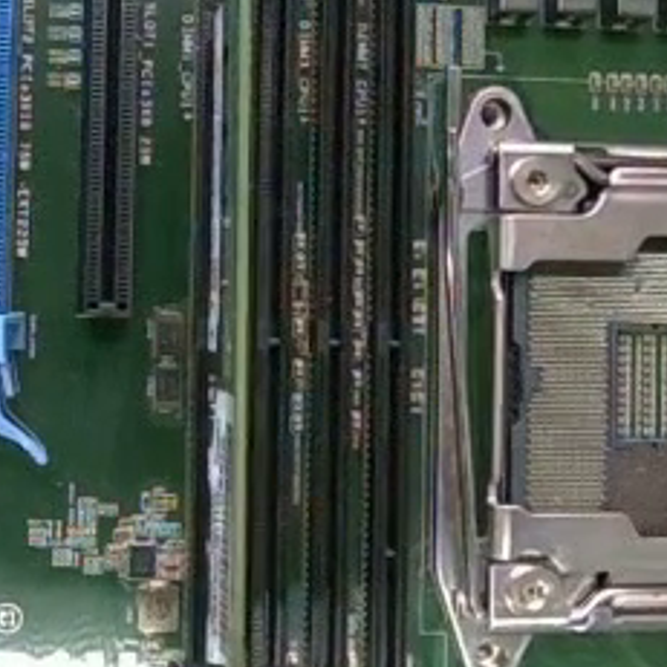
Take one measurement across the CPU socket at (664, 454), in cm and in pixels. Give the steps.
Actual size ≈ 8.3 cm
Opposite edges: (664, 148), (664, 628)
Size in the image = 628 - 148 = 480 px
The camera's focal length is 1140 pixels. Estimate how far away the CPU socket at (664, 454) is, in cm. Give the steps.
Distance = focal length × actual size / size in the image = 1140 × 8.3 / 480 = 19.7 cm
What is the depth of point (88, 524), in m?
0.193
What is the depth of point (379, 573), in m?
0.195
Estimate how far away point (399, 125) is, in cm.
19.8
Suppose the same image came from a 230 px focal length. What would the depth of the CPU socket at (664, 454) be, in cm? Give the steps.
Distance = focal length × actual size / size in the image = 230 × 8.3 / 480 = 4.0 cm
